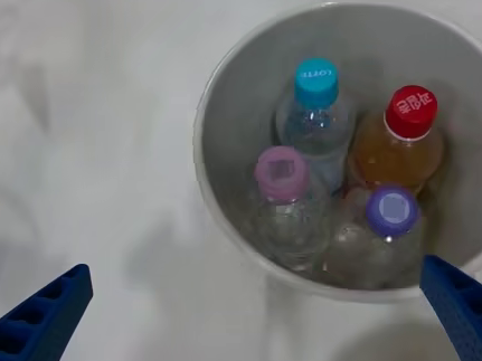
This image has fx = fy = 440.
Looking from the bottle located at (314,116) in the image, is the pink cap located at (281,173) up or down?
down

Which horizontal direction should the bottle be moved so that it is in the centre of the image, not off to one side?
left

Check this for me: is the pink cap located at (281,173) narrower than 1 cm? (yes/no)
no

